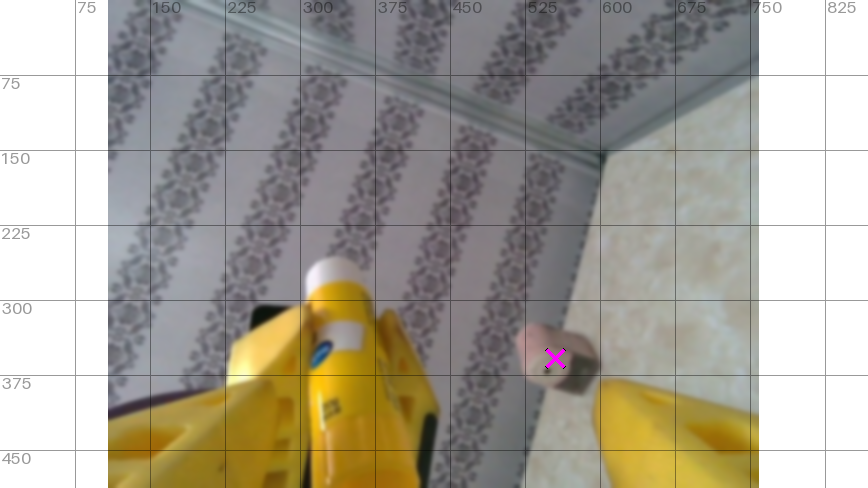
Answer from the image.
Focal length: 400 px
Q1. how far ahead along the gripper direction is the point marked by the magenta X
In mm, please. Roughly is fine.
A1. 297 millimeters

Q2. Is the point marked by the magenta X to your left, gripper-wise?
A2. Nope

